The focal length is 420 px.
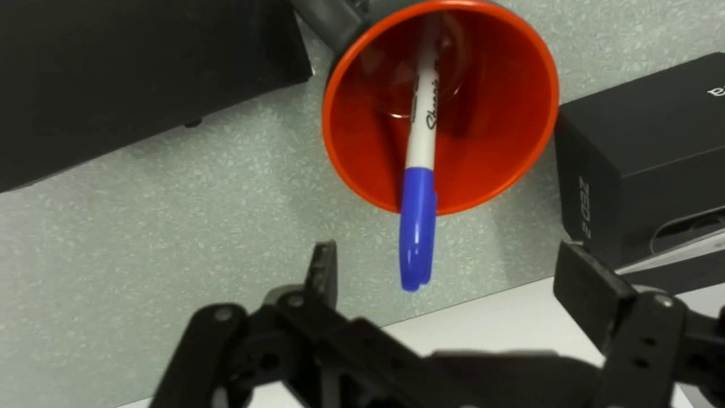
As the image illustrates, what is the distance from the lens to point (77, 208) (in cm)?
27.4

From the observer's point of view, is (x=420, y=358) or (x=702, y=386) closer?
(x=420, y=358)

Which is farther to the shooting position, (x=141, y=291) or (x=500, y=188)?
(x=141, y=291)

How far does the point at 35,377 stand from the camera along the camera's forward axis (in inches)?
15.17

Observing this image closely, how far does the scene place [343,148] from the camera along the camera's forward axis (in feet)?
0.55

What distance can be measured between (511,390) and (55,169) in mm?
212

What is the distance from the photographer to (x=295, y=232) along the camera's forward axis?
295 mm

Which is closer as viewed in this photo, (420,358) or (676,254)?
(420,358)

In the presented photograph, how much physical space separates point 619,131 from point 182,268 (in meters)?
0.30

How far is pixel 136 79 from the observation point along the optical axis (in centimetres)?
18.6

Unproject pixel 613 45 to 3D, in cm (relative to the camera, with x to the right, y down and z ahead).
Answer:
(13.6, -8.8, 22.8)

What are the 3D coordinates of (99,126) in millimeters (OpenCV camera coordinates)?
(-121, -36, 190)

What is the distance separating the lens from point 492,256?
12.48 inches

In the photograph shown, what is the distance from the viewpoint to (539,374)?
0.294 feet

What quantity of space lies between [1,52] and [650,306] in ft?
0.81

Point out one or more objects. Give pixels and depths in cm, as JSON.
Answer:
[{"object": "pen", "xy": [421, 153], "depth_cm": 17.3}]

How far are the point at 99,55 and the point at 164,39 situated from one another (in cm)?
2.7

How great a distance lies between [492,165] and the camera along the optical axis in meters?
0.18
